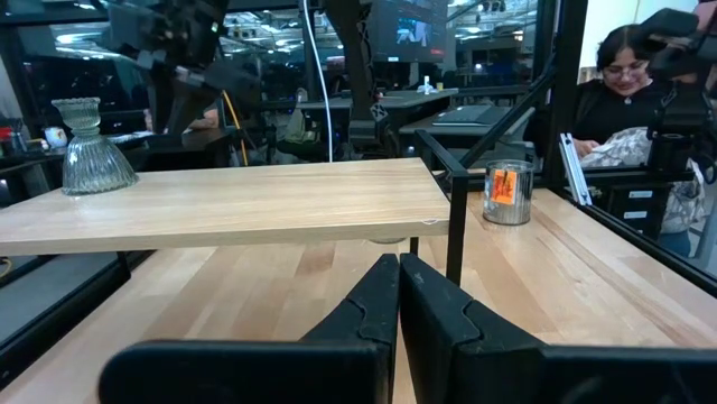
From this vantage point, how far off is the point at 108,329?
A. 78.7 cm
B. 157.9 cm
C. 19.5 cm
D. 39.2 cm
D.
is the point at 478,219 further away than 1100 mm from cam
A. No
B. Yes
A.
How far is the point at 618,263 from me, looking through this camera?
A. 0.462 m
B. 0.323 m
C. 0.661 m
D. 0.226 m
A.
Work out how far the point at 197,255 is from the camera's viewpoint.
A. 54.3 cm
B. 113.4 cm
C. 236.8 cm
A.
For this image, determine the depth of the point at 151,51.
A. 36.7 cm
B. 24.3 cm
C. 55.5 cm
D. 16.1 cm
A.
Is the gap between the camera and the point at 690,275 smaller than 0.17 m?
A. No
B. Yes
A.
